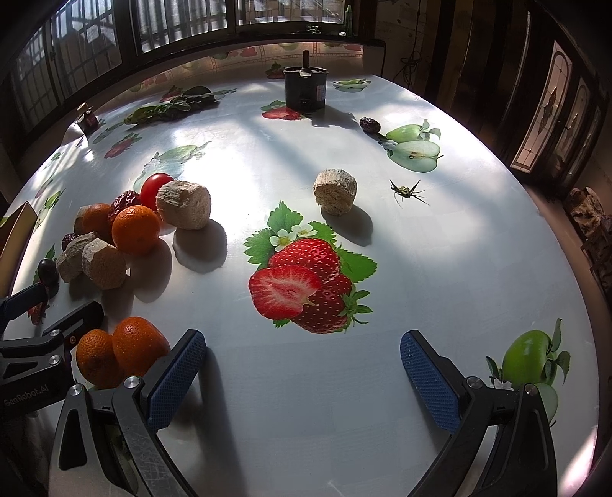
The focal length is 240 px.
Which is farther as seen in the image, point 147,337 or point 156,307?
point 156,307

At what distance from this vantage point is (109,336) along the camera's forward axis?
8.7 cm

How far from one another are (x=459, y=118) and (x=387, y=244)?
1240mm

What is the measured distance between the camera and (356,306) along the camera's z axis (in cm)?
12.2

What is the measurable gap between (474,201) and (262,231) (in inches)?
6.89

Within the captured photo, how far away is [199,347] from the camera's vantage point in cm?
9.9

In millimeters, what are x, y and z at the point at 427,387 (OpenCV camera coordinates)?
(50, 55, 74)

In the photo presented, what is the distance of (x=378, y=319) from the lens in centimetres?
11.8

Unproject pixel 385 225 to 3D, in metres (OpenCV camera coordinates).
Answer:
(0.056, -0.017, 0.158)

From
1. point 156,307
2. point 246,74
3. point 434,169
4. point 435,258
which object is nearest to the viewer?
point 156,307

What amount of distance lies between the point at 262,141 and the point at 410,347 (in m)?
0.23

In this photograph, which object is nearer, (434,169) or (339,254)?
(339,254)

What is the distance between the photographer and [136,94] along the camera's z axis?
41.9 cm

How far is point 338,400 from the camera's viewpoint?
0.09 m

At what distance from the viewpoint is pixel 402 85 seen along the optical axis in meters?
1.03

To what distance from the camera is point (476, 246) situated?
142mm

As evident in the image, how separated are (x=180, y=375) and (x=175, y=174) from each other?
0.19 m

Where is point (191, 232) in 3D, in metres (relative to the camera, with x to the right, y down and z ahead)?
(-0.081, -0.013, 0.153)

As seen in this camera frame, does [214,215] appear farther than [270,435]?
Yes

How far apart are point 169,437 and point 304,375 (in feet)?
0.27

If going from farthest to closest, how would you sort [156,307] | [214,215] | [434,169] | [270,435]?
[434,169], [214,215], [156,307], [270,435]

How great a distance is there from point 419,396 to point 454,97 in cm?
125.5

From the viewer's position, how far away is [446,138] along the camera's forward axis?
0.669ft
